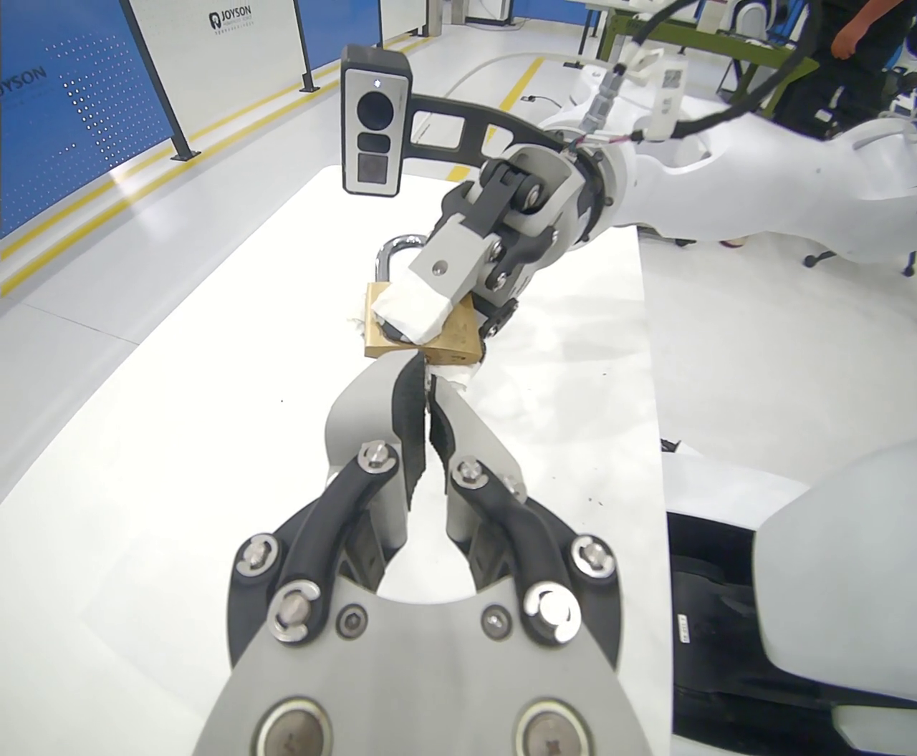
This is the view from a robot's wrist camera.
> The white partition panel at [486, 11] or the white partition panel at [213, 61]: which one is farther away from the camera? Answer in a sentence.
As for the white partition panel at [486, 11] and the white partition panel at [213, 61], the farther away is the white partition panel at [486, 11].
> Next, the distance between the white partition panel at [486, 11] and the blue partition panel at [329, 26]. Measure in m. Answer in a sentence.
A straight line from the white partition panel at [486, 11] to the blue partition panel at [329, 26] would be 2.948m long.
